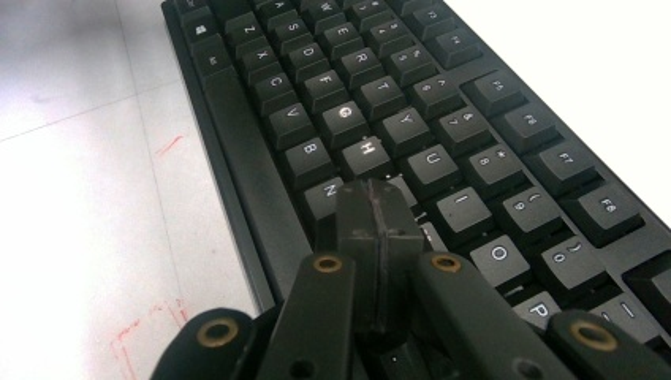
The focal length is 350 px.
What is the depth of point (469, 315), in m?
0.055
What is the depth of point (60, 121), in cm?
16.8
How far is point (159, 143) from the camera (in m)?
0.158
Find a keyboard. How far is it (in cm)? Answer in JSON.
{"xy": [348, 91], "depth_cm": 14.5}
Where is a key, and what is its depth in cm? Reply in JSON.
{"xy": [605, 214], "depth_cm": 10.7}
